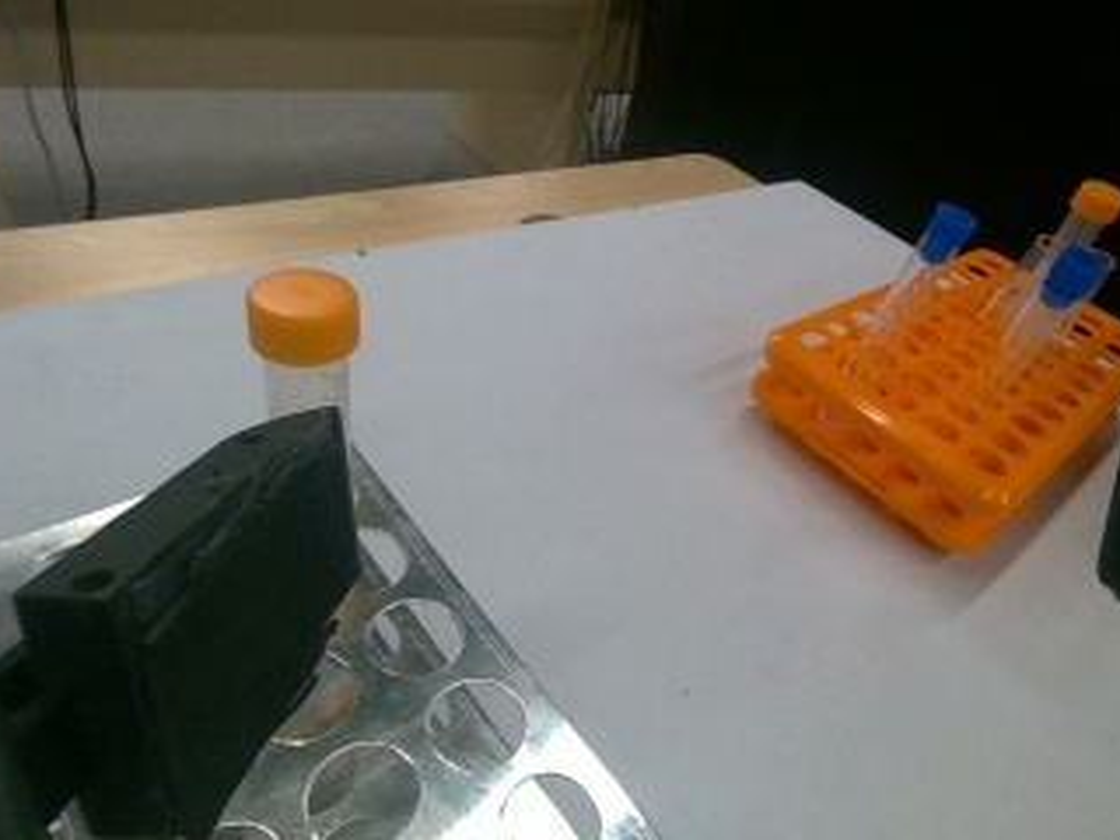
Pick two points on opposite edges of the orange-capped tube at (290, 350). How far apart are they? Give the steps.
Physical size: about 1.7 cm
Edges: (257, 350), (351, 350)
Apparent size = 351 - 257 = 94 px
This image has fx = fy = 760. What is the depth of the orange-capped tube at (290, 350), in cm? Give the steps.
Depth = focal length * physical size / apparent size = 760 * 1.7 / 94 = 13.7 cm
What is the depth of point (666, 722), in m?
0.24
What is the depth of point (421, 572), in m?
0.17
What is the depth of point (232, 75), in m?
1.36
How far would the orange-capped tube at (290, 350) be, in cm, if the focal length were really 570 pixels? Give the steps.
Depth = focal length * physical size / apparent size = 570 * 1.7 / 94 = 10.3 cm
